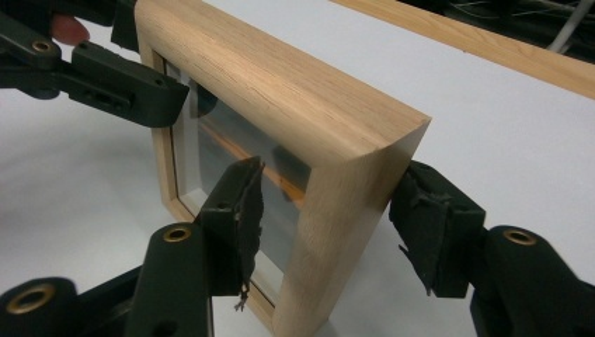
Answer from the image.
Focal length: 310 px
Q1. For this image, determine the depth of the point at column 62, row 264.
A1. About 181 mm from the camera.

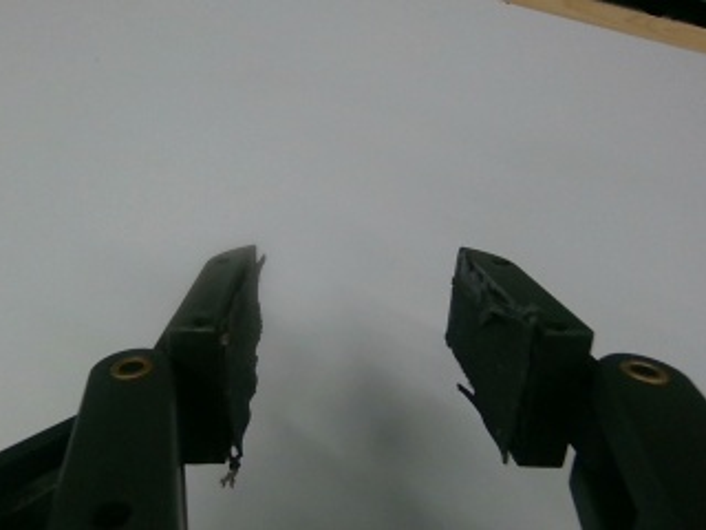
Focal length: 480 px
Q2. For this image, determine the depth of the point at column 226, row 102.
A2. About 236 mm from the camera.

